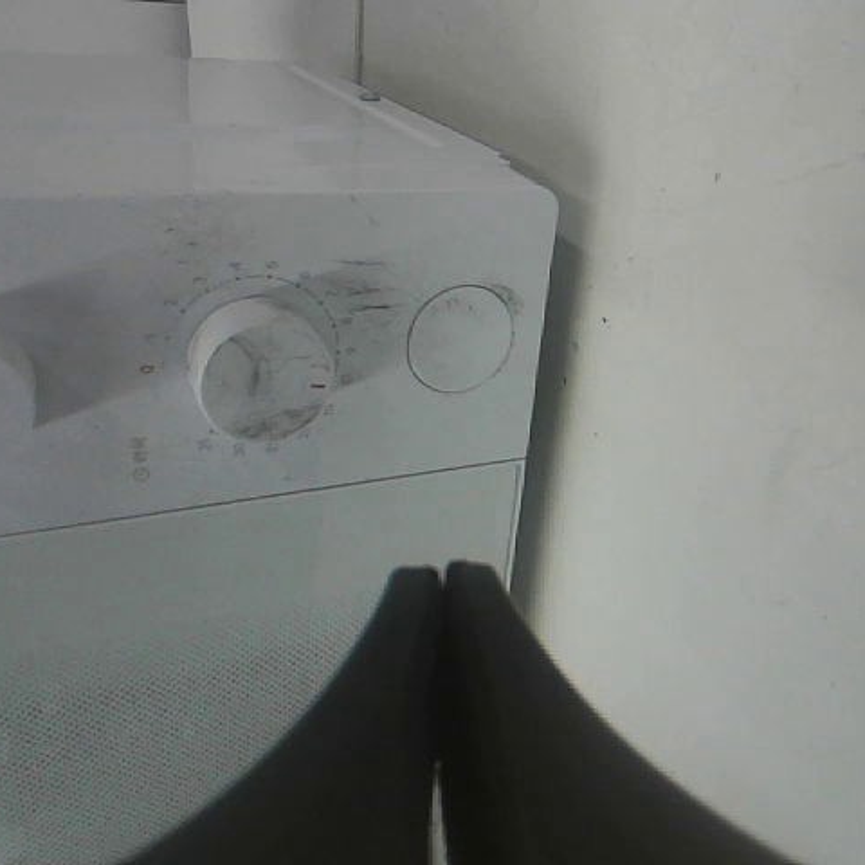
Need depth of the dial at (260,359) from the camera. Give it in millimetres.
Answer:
234 mm
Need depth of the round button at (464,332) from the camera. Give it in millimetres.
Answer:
274 mm
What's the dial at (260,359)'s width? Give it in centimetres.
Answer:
3.8 cm
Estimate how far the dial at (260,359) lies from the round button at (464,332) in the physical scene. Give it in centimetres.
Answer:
6.8 cm
